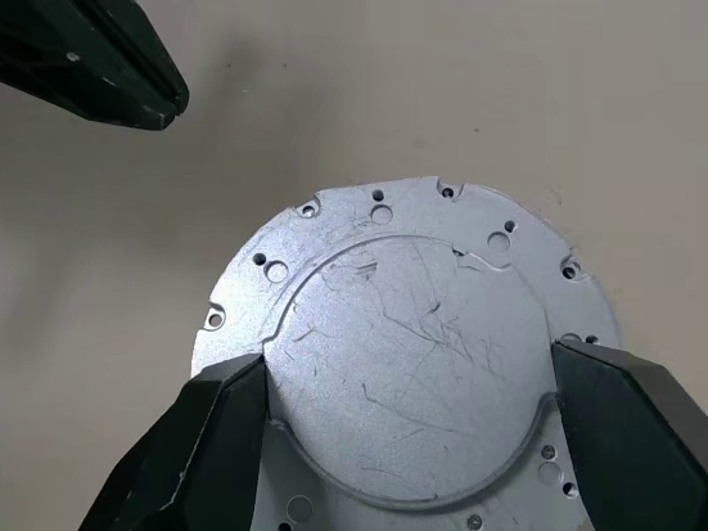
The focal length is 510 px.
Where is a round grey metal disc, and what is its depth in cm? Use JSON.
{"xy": [402, 305], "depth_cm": 9.9}
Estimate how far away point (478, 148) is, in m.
0.15
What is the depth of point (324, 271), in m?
0.10
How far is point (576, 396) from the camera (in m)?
0.09
